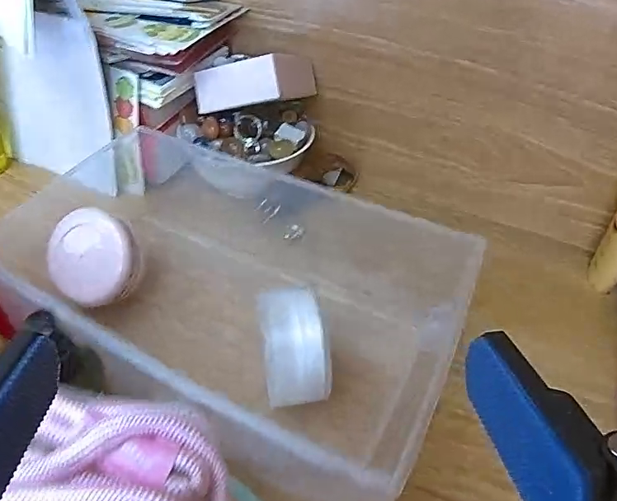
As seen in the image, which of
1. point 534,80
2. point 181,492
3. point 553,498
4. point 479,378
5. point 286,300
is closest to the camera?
point 553,498

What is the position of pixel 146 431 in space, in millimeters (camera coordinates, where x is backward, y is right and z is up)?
(-183, -61, -72)

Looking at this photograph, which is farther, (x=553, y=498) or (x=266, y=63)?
(x=266, y=63)

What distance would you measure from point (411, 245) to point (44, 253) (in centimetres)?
23.4

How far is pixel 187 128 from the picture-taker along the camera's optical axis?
1.243ft

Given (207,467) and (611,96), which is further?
(611,96)

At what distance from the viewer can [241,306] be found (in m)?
0.335

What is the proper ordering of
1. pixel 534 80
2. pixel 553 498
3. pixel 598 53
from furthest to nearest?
pixel 534 80
pixel 598 53
pixel 553 498

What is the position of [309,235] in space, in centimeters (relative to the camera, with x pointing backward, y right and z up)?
(-34.1, 0.1, 1.0)

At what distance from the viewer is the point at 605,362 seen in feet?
1.053

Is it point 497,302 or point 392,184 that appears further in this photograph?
point 392,184

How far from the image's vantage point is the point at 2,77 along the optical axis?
38.2 cm

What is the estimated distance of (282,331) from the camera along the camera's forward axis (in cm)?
24.7

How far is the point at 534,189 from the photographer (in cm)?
39.5

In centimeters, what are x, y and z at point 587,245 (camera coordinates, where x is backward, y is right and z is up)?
(-40.4, 24.8, -0.2)

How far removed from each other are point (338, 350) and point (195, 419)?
129 mm

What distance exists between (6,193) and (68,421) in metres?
0.301

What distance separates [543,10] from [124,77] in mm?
314

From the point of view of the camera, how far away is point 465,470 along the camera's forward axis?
0.261 metres

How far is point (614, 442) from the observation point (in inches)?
2.81

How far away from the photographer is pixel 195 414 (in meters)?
0.211

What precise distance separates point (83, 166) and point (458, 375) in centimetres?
28.1

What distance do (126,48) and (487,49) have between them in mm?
266
